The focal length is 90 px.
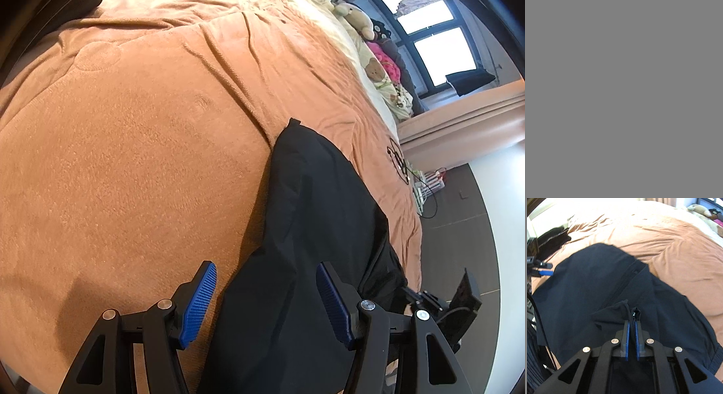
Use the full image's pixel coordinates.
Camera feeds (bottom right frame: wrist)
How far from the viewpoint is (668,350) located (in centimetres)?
6.3

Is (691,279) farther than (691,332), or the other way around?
(691,279)

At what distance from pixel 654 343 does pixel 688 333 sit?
90 mm

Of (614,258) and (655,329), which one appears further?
(614,258)

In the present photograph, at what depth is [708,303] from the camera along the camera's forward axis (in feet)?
0.498

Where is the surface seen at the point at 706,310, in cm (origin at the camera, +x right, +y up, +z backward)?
(17.1, -2.8, -14.4)

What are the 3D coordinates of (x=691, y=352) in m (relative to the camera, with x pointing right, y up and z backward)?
(0.099, -0.086, -0.100)

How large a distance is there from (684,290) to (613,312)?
0.154m

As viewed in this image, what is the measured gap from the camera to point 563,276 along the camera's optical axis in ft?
0.734

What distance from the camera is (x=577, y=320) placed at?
6.48 inches

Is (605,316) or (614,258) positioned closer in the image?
(605,316)

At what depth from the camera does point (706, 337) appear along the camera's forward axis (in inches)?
4.08

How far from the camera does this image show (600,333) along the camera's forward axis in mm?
147

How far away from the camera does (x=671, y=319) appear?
0.134 metres

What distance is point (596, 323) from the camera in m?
0.153

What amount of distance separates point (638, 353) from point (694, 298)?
0.575 feet

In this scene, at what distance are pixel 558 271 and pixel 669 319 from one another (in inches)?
12.17
